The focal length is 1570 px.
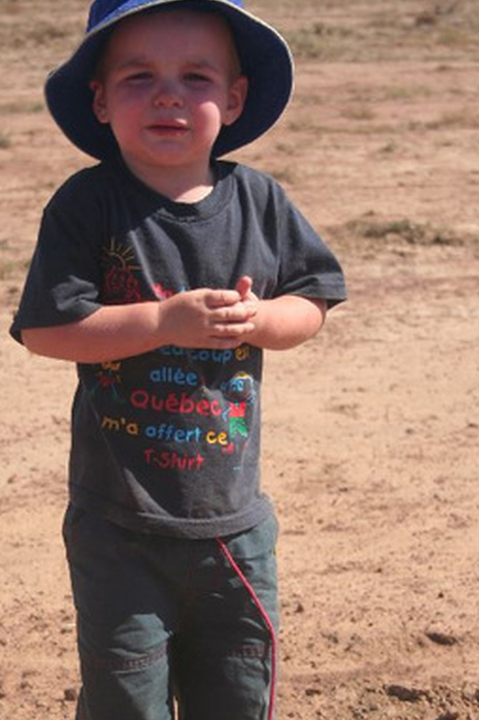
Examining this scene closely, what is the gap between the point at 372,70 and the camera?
1674 cm

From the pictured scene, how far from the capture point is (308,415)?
5.61 m

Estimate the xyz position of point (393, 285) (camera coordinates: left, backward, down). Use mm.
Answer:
(-716, -7354, -345)

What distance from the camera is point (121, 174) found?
104 inches

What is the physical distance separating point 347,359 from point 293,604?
2244mm

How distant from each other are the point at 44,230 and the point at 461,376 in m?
3.67

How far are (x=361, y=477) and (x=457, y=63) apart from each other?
13.0m

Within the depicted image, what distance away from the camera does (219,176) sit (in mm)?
2703

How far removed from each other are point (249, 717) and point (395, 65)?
49.7 feet

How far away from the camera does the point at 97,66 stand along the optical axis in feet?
8.76

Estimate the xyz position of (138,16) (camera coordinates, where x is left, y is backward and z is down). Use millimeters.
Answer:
(164, -2577, -557)

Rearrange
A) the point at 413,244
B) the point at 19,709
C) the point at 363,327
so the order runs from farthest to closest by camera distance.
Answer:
the point at 413,244 → the point at 363,327 → the point at 19,709

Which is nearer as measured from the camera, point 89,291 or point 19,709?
point 89,291

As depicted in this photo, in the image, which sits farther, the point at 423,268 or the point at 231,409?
the point at 423,268

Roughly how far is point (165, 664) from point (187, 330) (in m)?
0.63

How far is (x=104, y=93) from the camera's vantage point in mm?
2668

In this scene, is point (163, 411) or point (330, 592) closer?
point (163, 411)

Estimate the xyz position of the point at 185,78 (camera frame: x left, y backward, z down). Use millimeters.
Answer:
(89, -2612, -463)

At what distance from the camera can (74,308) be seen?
8.24ft

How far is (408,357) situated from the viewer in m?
6.29

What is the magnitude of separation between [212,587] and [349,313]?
4.26 m

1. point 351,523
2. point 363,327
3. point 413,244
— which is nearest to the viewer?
point 351,523

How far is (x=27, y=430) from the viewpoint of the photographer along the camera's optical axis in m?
5.42
